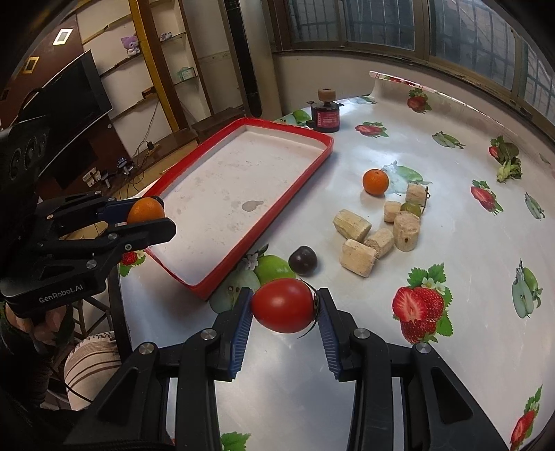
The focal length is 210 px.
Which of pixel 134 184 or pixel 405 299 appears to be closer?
pixel 405 299

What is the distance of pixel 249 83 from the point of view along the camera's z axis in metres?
1.51

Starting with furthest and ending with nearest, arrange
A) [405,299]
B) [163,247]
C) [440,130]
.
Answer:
[440,130], [163,247], [405,299]

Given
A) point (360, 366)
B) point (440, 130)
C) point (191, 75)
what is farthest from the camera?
point (191, 75)

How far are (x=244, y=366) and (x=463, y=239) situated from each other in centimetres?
29.1

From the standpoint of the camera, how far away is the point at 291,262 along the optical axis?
205mm

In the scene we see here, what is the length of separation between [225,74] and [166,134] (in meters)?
0.85

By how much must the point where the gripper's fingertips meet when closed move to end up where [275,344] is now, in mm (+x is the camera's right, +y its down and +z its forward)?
(-8, 57, 44)

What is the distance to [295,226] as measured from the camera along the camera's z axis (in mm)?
252

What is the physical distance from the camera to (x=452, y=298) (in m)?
0.16

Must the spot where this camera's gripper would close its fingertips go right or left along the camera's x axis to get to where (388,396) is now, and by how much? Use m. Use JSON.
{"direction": "right", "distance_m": 0.031}

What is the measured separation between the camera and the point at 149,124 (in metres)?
1.52

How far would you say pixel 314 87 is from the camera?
152.0cm

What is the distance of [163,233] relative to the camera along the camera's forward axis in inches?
5.47

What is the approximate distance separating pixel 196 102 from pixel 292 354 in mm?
2252

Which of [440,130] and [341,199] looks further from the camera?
[440,130]

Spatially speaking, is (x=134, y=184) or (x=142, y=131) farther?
(x=142, y=131)

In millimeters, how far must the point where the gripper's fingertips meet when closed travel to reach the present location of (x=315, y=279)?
84

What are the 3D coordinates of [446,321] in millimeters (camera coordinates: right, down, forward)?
(160, 81, 153)

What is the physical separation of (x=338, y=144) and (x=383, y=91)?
0.36 m

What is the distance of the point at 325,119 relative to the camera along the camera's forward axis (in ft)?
1.20

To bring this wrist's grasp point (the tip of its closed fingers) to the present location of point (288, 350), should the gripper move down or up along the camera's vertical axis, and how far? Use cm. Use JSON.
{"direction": "down", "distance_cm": 6.0}

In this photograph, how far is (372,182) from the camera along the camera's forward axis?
25.2 cm

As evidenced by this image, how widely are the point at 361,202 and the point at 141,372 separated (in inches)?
10.83

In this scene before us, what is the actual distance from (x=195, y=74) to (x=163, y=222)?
2065 millimetres

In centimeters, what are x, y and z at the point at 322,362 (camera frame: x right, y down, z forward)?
(3.4, 10.5, 15.8)

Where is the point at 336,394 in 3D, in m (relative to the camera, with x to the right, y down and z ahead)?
(0.044, 0.128, 0.138)
